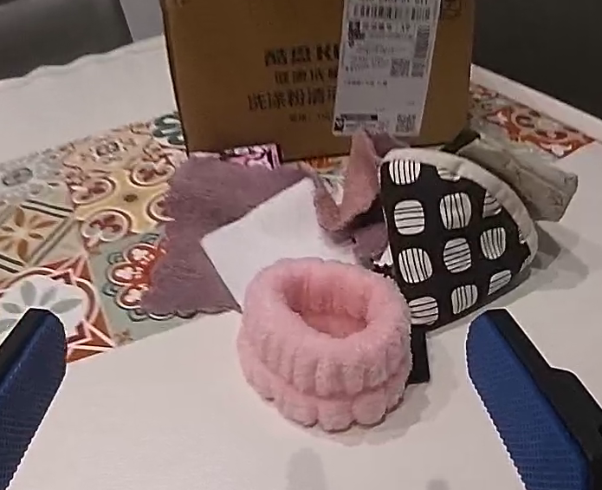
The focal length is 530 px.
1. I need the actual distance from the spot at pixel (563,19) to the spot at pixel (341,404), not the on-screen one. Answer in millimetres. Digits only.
538
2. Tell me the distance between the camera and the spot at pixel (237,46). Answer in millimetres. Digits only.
355
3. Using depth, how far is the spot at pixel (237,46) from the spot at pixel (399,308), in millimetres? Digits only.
228
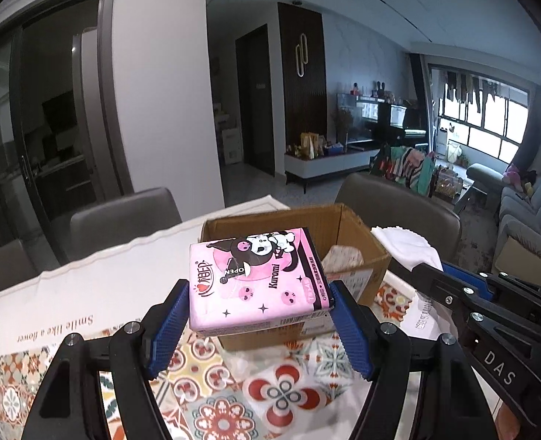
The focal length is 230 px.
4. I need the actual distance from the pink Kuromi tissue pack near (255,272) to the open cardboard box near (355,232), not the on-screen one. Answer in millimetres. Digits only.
267
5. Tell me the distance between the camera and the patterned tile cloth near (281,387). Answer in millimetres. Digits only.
248
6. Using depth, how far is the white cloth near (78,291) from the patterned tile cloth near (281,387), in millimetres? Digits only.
496
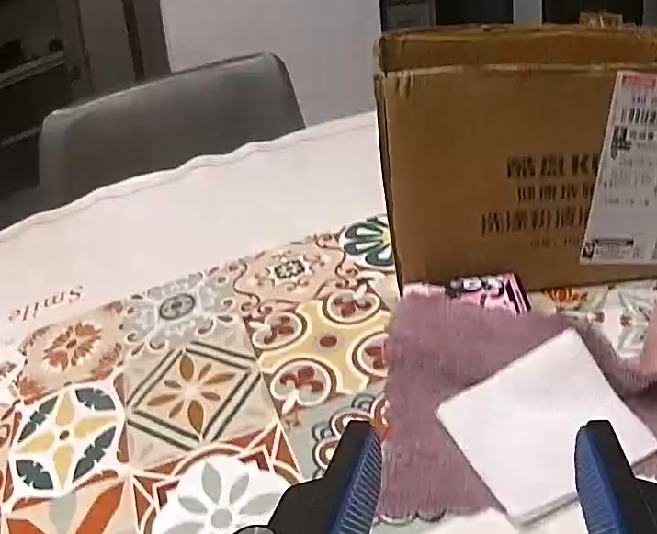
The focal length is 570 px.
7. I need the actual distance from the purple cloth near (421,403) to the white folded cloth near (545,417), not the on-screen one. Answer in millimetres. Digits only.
63
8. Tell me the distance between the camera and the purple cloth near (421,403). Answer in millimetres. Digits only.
275
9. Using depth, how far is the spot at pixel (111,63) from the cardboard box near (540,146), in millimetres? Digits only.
1487
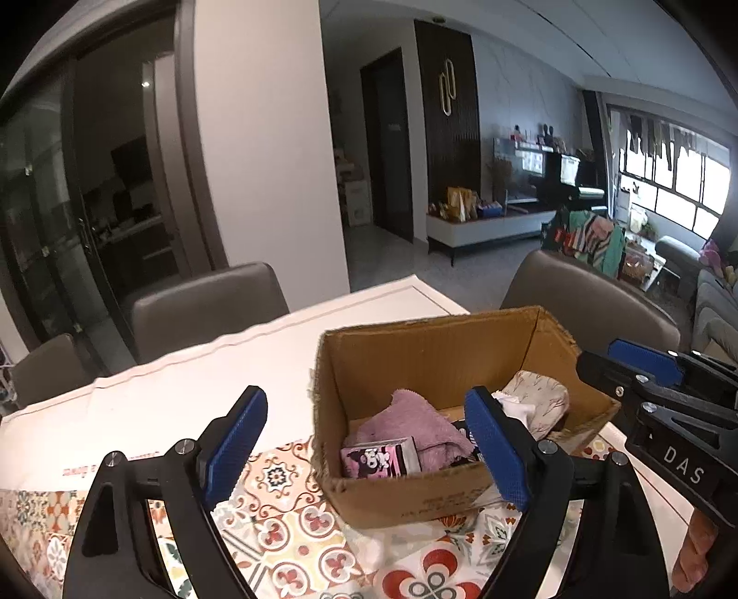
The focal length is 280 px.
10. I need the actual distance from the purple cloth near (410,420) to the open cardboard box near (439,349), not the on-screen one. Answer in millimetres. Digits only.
76
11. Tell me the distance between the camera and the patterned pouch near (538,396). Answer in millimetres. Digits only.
232
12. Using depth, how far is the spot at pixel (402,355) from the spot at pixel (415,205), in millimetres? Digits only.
2618
